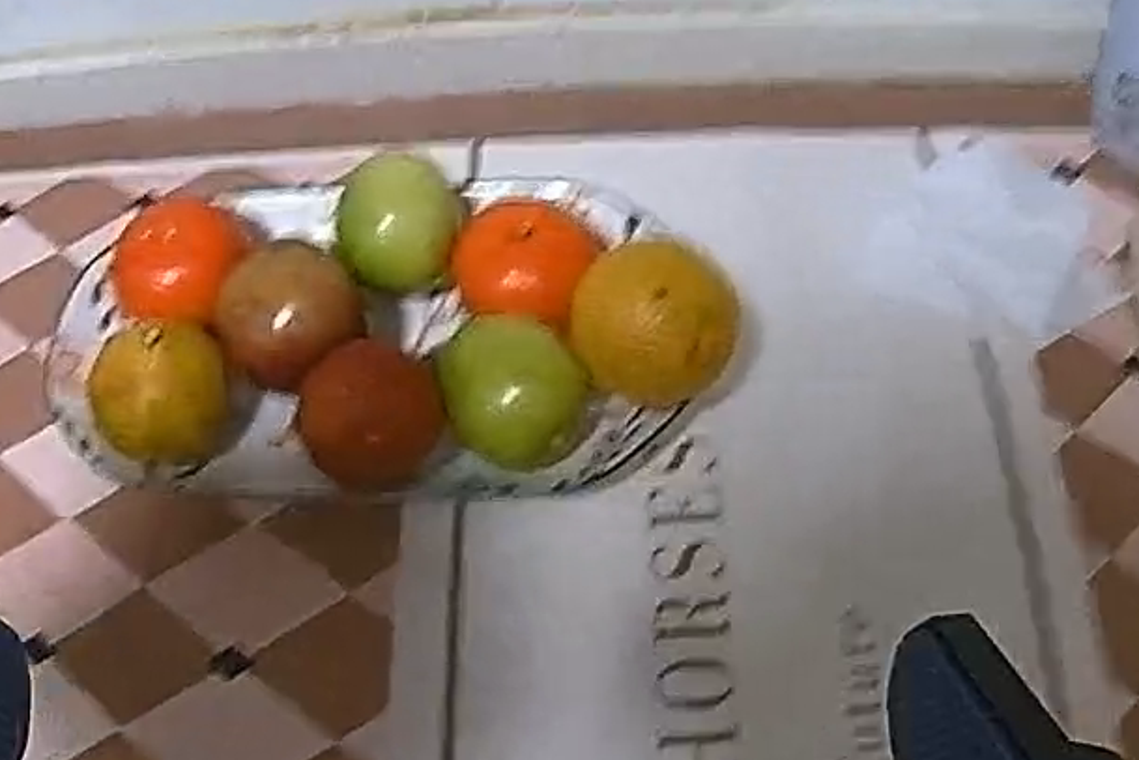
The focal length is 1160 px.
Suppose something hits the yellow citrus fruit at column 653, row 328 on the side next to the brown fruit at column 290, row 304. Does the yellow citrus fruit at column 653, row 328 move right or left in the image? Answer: right
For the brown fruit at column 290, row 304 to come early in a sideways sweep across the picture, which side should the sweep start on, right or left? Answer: left
